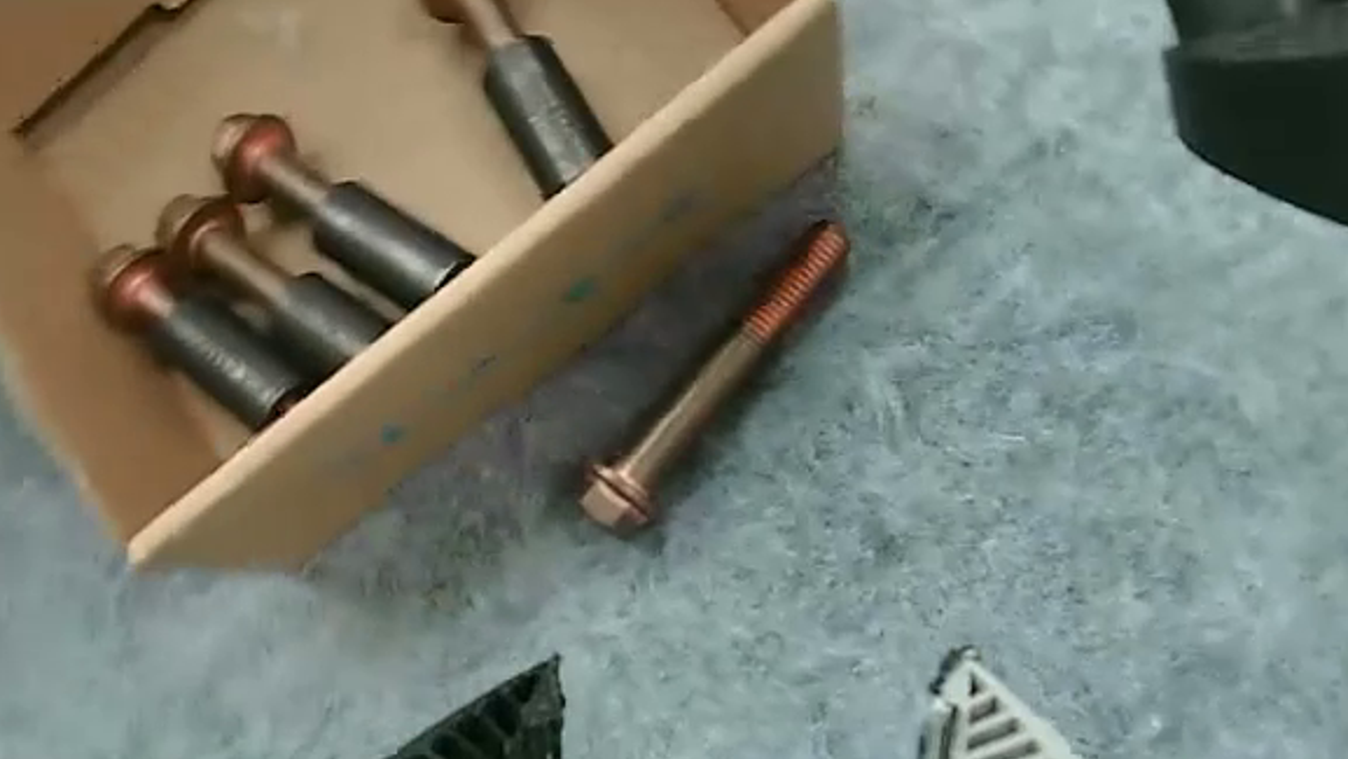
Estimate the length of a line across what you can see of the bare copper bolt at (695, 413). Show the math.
Real size ≈ 7.4 cm
Endpoints: (596, 521), (849, 246)
Apparent size = √((849 - 596)² + (521 - 246)²) = 374 px
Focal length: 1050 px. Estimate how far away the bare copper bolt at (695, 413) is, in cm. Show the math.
Distance from the camera = focal length × real size / apparent size = 1050 × 7.4 / 374 = 20.8 cm
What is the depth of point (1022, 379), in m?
0.203
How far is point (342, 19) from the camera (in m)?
0.246
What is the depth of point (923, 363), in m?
0.207
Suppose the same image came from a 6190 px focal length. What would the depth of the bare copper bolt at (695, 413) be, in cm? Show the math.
Distance from the camera = focal length × real size / apparent size = 6190 × 7.4 / 374 = 122.5 cm
